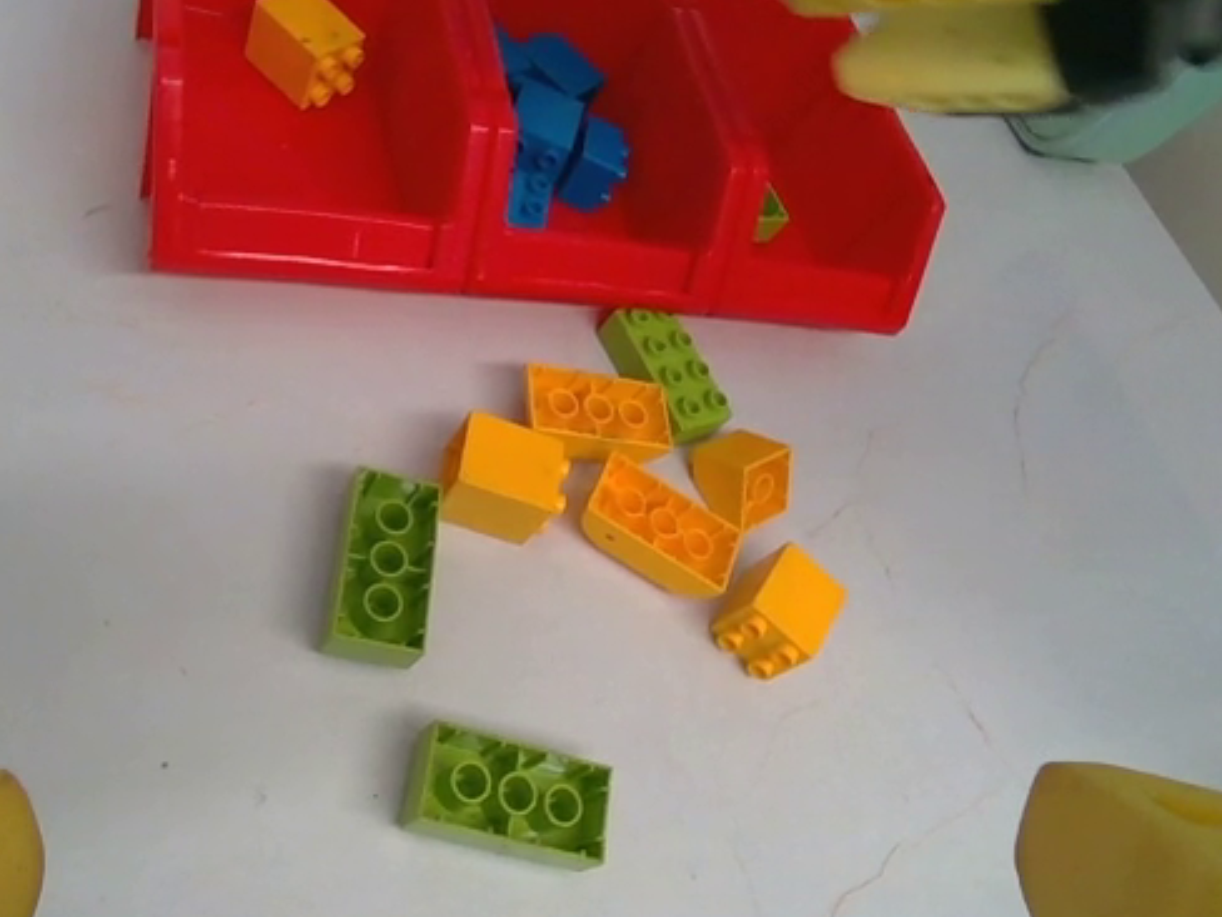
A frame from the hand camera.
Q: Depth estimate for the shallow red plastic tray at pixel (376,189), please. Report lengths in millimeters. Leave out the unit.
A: 438
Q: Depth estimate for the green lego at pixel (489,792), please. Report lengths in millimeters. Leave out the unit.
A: 315
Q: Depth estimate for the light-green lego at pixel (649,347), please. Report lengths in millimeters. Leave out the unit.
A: 429
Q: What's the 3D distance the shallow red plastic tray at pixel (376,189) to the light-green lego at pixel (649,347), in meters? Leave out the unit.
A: 0.140
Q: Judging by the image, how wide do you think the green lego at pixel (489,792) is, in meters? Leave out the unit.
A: 0.034
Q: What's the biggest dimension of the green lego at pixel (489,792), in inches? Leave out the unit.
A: 2.6
